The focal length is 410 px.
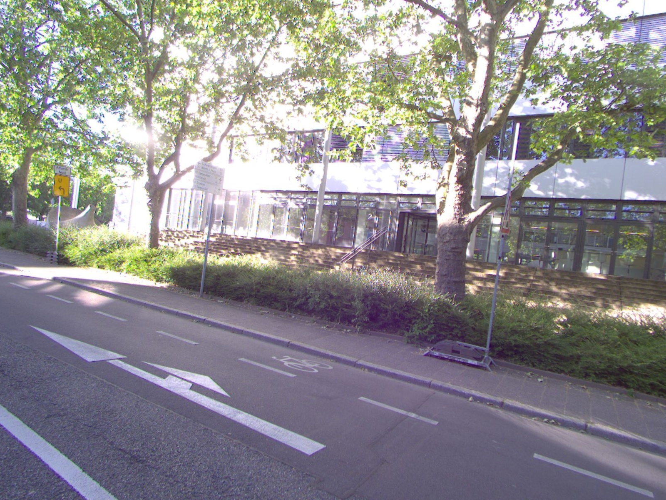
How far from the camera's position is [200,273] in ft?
39.4

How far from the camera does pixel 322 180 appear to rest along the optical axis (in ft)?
67.2

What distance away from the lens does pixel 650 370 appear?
6.54 m

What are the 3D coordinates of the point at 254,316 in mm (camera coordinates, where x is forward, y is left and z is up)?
(9431, 1821, -1480)

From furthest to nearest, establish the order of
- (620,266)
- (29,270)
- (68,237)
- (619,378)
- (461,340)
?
(620,266), (68,237), (29,270), (461,340), (619,378)

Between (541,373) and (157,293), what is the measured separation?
928 centimetres

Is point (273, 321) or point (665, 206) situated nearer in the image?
point (273, 321)

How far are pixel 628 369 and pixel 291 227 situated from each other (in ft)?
83.1

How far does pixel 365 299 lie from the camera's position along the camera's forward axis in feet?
29.3

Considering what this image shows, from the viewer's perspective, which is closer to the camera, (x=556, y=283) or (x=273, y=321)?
(x=273, y=321)

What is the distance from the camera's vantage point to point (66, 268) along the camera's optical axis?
1405 cm

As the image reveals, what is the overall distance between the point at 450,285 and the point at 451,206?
160 cm

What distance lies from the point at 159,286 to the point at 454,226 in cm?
875

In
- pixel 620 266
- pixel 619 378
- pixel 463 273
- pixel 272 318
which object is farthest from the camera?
pixel 620 266

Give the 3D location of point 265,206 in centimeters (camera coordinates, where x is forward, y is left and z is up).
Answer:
(2841, 467, 288)

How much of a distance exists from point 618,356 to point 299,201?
26572 mm

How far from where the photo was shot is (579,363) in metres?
7.11

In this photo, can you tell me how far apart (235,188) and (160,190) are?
15142 mm

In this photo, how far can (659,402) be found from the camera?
6260mm

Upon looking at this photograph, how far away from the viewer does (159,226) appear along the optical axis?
45.8 feet

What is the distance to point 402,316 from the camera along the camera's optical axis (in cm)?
868

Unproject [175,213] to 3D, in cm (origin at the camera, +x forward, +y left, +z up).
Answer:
(3330, 1282, 284)

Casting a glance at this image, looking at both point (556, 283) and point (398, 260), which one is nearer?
point (556, 283)
